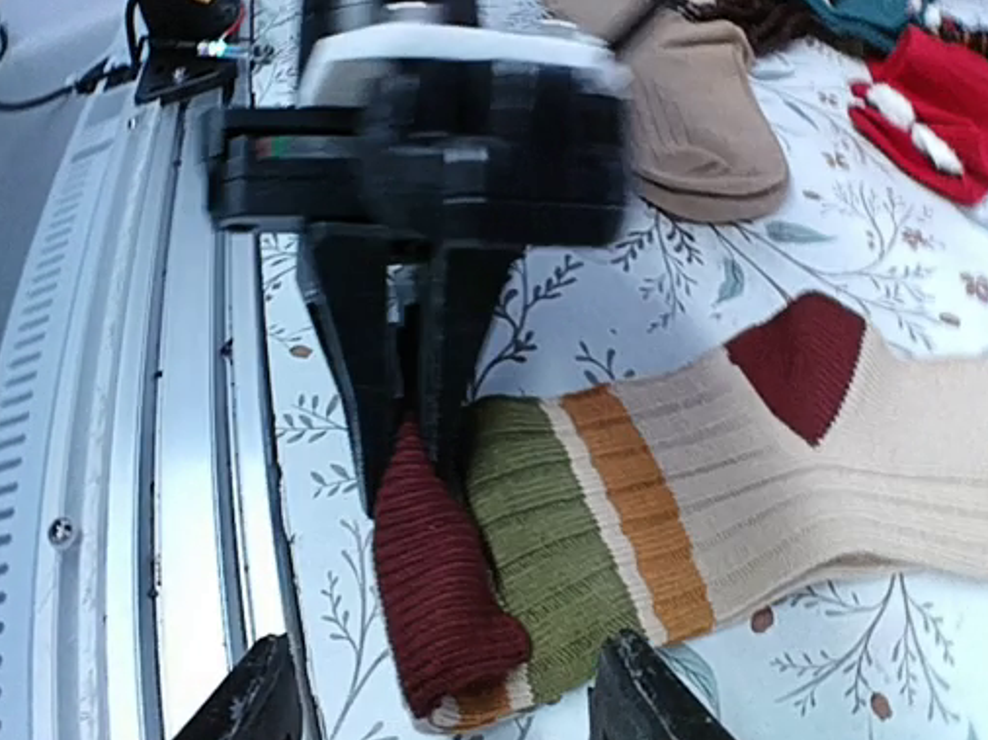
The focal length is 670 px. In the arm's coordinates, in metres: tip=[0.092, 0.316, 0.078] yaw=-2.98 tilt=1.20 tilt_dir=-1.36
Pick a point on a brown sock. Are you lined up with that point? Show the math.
Brown sock: pixel (705, 153)
Where the gripper would land, going straight down: (484, 722)
Gap right in the picture ≈ 0.110 m
Gap up in the picture ≈ 0.208 m
Picture right, in the arm's axes = (cos(yaw), sin(yaw)) = (cos(-2.98), sin(-2.98)) = (-0.987, -0.161)
Picture up, in the arm's axes = (-sin(yaw), cos(yaw)) = (0.161, -0.987)
Move = gap right × picture right + gap up × picture up = 0.110 × (-0.987, -0.161) + 0.208 × (0.161, -0.987) = (-0.075, -0.223) m
Target = tip + move = (0.092, 0.316) + (-0.075, -0.223) = (0.017, 0.093) m
Length of the move = √((-0.075)² + (-0.223)²) = 0.235 m
Lined up (within 0.02 m)? 0.235 ≥ 0.02, so no
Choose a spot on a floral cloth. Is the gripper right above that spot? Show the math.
Floral cloth: pixel (910, 684)
Where the gripper would land, going straight down: (484, 722)
Gap right in the picture ≈ 0.114 m
Gap up in the picture ≈ -0.010 m, after correcting for the viewing angle (in raw pixels, the point is above the landing spot)
Picture right, in the arm's axes = (cos(yaw), sin(yaw)) = (cos(-2.98), sin(-2.98)) = (-0.987, -0.161)
Picture up, in the arm's axes = (-sin(yaw), cos(yaw)) = (0.161, -0.987)
Move = gap right × picture right + gap up × picture up = 0.114 × (-0.987, -0.161) + (-0.010) × (0.161, -0.987) = (-0.114, -0.008) m
Target = tip + move = (0.092, 0.316) + (-0.114, -0.008) = (-0.022, 0.308) m
Length of the move = √((-0.114)² + (-0.008)²) = 0.114 m
Lined up (within 0.02 m)? 0.114 ≥ 0.02, so no
